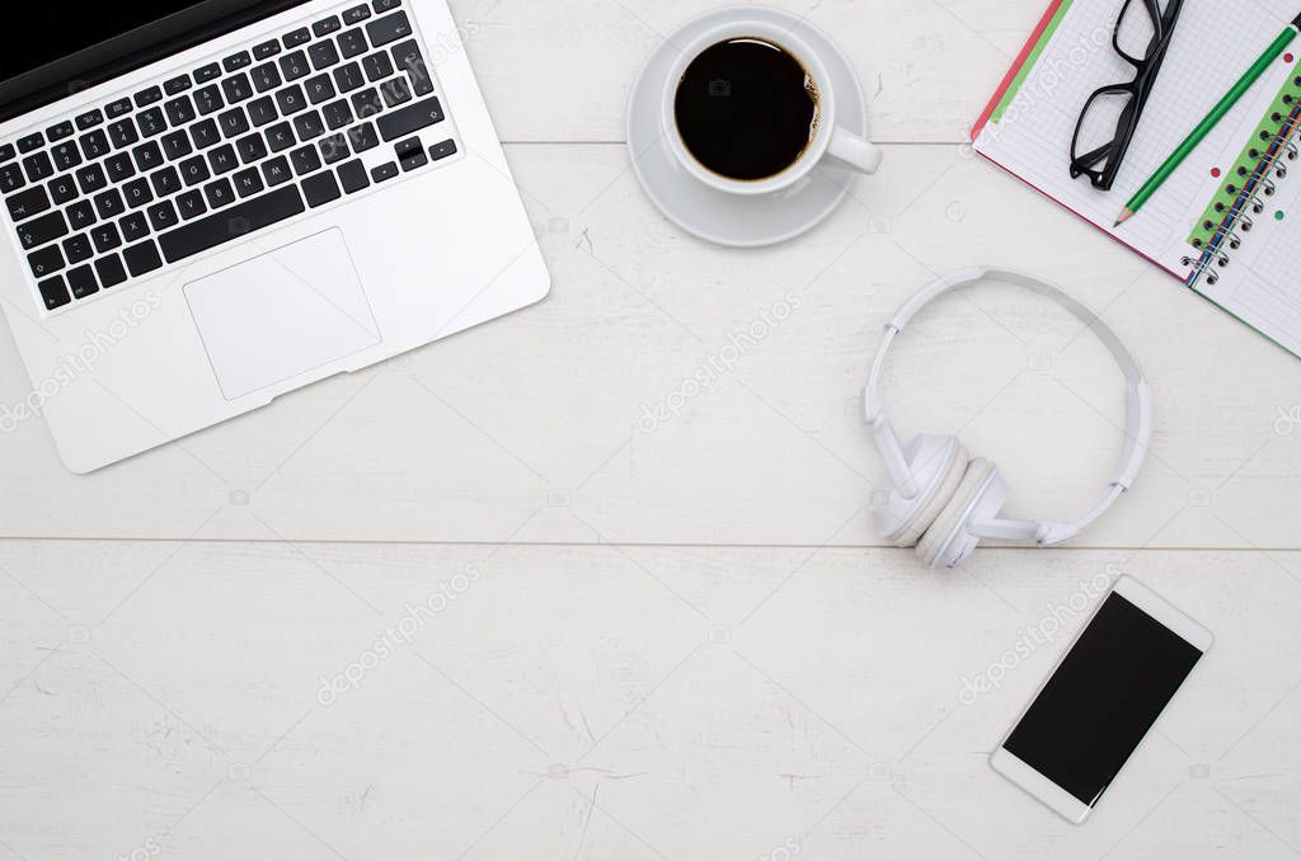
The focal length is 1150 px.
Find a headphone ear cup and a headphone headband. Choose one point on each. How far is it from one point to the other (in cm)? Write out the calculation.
Headphone ear cup: pixel (956, 513), depth ≈ 63.1 cm
Headphone headband: pixel (1107, 338), depth ≈ 68.2 cm
Gap in the image plane ≈ 14.4 cm
Depth gap = 68.2 - 63.1 = 5.1 cm
Total distance = √(gap in the image plane² + depth gap²) = √(14.4² + 5.1²) = 15.3 cm
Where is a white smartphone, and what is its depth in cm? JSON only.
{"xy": [1102, 699], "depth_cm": 68.5}
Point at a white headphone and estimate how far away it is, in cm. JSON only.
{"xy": [964, 483], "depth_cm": 63.5}
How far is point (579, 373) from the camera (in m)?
0.697
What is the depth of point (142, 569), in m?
0.704
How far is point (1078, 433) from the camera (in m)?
0.698
